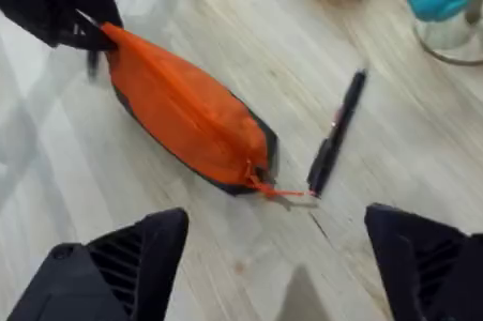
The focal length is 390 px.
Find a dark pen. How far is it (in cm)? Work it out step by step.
Position in the image: (326, 159)
Opposite edges: (310, 193), (366, 70)
Size in pixels = sqrt((366 - 310)**2 + (193 - 70)**2) = 135 px
True size ~ 13.7 cm
Depth = focal length * true size / size in pixels = 390 * 13.7 / 135 = 39.6 cm
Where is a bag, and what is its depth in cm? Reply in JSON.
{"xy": [187, 110], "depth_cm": 33.2}
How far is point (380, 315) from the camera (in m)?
0.319
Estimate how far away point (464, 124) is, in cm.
34.6
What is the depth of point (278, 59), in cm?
42.8
